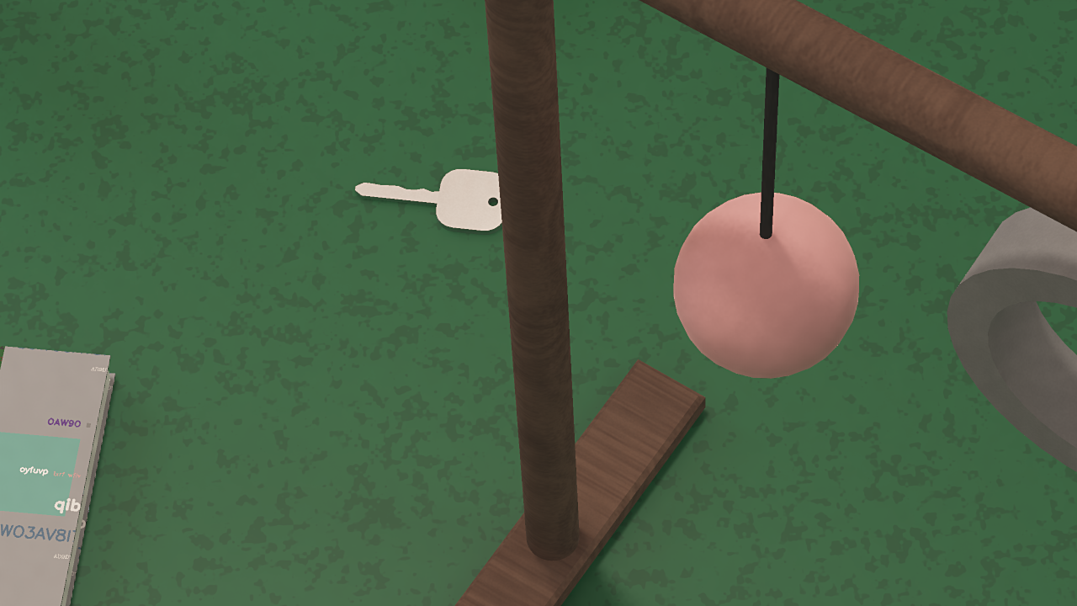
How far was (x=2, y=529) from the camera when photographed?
52.62 inches

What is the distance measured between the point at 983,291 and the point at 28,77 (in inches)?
22.07

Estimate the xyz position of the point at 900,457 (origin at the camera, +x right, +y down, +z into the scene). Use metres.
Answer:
(0.135, 0.057, 1.357)

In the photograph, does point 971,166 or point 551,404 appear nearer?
point 971,166

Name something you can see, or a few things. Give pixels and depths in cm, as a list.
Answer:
- ball (766, 287): 105.3 cm

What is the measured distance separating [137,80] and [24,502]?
0.651 feet

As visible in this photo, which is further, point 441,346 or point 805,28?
point 441,346

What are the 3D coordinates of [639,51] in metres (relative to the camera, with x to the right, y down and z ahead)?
(0.040, -0.100, 1.452)

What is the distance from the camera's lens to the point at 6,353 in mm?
1374

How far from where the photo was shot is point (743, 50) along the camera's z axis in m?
0.964

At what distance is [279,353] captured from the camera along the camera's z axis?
4.553 feet

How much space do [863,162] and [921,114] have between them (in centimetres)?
48.0

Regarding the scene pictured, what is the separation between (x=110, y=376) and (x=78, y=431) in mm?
35

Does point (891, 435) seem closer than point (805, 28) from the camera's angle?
No

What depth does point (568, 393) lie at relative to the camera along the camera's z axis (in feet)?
4.028

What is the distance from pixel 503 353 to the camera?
4.542 ft

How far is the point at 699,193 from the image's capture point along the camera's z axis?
141.8cm

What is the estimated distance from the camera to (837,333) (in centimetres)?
106.8
